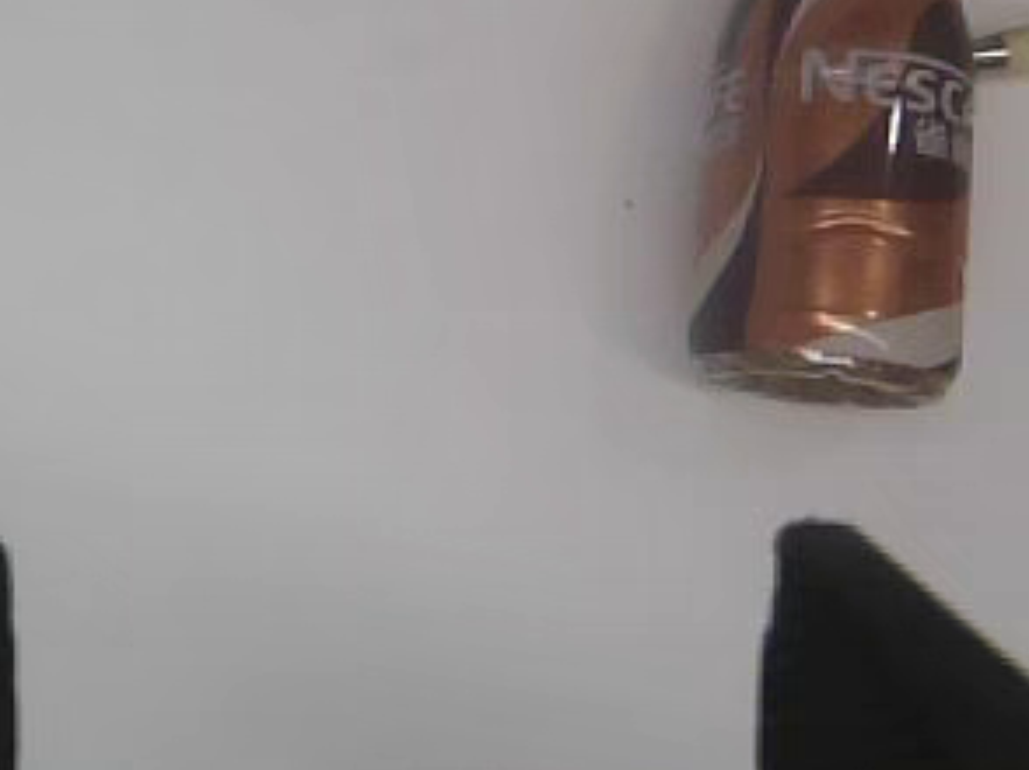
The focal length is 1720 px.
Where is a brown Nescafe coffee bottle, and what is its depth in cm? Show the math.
Location: (834, 204)
Endpoints: (727, 33), (969, 46)
Apparent span = sqrt((969 - 727)^2 + (46 - 33)^2) = 242 px
Real span ≈ 5.0 cm
Depth = focal length * real span / apparent span = 1720 * 5.0 / 242 = 35.5 cm
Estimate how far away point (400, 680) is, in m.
0.390
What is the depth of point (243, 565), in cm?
39.5
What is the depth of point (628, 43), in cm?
41.9
